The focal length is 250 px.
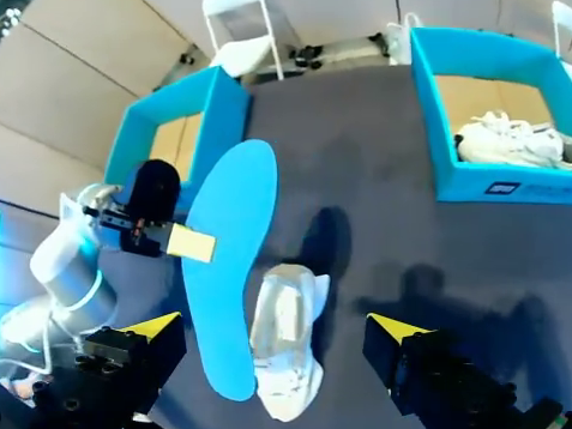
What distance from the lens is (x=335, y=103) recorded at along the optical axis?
508 mm

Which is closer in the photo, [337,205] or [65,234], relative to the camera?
[65,234]

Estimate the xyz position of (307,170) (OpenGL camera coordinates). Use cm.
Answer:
(4.3, 8.6, -49.3)

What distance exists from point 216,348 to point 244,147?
192mm

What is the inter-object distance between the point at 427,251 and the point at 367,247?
0.106m

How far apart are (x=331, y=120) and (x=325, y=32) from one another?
1.341 metres

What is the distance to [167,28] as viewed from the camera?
6.071 ft

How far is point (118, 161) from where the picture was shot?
0.601 metres

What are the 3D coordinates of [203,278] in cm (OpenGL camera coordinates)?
(-7.1, -5.5, -20.5)

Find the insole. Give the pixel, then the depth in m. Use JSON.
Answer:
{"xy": [228, 269], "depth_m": 0.196}

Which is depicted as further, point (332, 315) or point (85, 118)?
point (85, 118)

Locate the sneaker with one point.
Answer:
[288, 345]

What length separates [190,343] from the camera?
49.6cm

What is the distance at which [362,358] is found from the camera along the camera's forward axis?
36.3 centimetres

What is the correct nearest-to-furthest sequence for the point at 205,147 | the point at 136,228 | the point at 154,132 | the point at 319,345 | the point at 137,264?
the point at 136,228, the point at 319,345, the point at 205,147, the point at 137,264, the point at 154,132

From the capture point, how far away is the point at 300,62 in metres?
1.526

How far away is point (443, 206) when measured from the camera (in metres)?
0.377

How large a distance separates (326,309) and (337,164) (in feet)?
0.878

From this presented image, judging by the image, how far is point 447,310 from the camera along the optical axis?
1.085 feet
